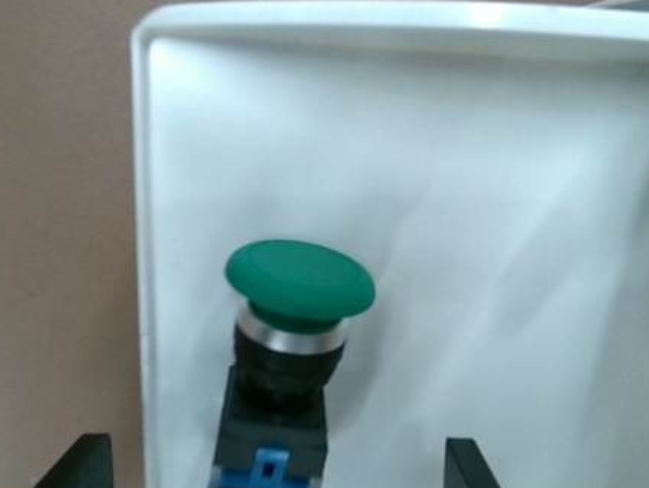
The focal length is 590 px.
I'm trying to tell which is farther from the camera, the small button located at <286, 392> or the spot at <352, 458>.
The spot at <352, 458>, by depth.
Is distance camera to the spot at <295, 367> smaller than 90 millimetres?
No
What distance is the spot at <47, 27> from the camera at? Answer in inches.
Depth: 9 inches.
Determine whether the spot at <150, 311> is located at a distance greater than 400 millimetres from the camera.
No
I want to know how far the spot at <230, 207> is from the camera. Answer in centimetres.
Close to 16 centimetres.
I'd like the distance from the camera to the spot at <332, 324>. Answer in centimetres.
About 15 centimetres.
